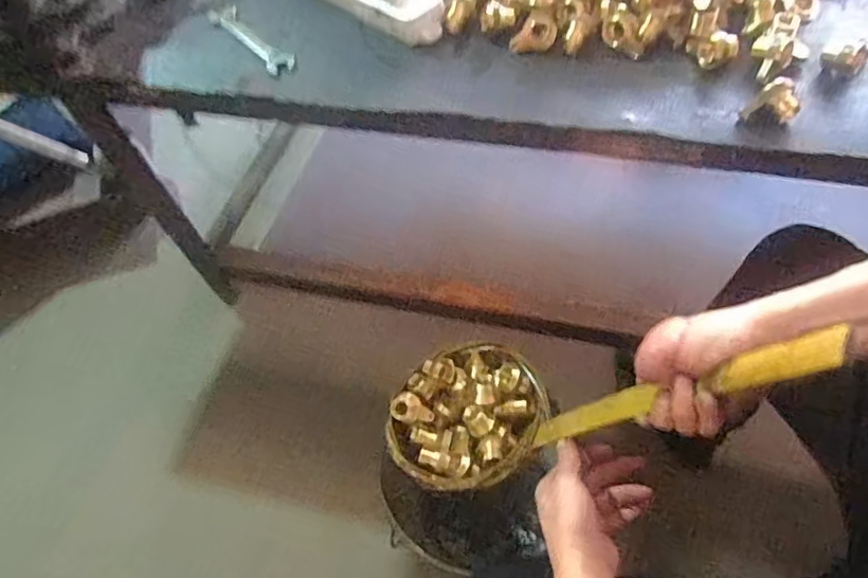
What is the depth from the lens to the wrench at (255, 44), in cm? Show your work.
Opposite edges: (214, 11), (290, 73)
Actual size parallel to the image plane ≈ 10.2 cm
Size in pixels = √((290 - 214)² + (73 - 11)²) = 98 px
Focal length ≈ 610 px
Distance = focal length · actual size / size in pixels = 610 · 10.2 / 98 = 63.5 cm
